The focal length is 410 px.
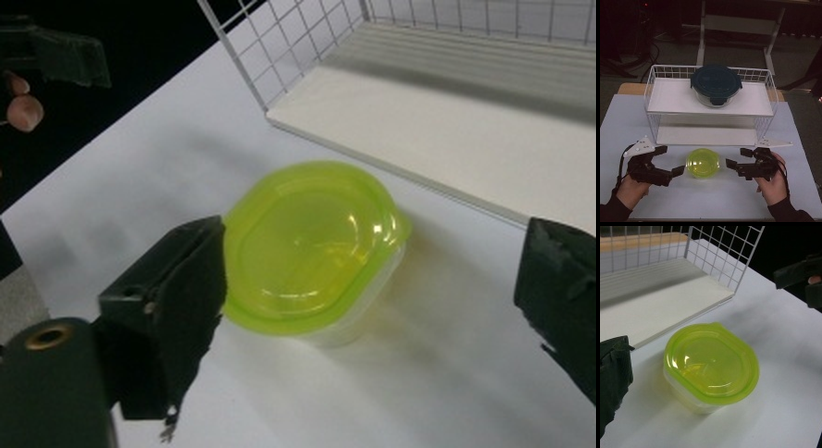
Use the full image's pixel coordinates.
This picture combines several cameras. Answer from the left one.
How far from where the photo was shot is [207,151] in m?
0.405

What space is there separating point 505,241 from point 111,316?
220 millimetres

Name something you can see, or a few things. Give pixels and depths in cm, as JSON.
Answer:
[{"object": "lime-green lid", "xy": [309, 245], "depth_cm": 21.5}]

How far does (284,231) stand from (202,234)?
140 mm

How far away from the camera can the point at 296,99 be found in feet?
1.223

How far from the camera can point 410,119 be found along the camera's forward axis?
29.8 cm

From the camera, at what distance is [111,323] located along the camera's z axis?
6.6 centimetres

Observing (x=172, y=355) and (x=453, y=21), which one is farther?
(x=453, y=21)

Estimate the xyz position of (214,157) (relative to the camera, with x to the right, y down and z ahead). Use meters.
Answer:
(-0.078, -0.063, 0.393)

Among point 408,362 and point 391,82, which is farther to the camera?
point 391,82

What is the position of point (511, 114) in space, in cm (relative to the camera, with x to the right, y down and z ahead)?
(14.4, -7.4, 26.2)

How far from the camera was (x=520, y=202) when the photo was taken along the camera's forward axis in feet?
0.729

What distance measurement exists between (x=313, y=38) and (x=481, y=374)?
38.7 cm

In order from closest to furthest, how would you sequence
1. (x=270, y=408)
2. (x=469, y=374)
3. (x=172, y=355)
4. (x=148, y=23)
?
(x=172, y=355) < (x=469, y=374) < (x=270, y=408) < (x=148, y=23)

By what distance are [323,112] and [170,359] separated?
0.302 m

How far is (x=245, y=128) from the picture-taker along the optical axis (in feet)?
1.324

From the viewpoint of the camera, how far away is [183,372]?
2.96 inches

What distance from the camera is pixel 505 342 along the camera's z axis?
0.640 ft
